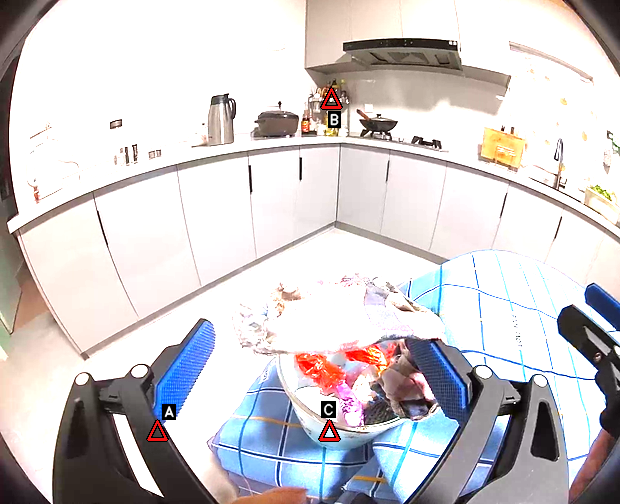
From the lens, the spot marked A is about four centimetres away.
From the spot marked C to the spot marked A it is twenty-four centimetres.
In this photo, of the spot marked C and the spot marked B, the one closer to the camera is the spot marked C.
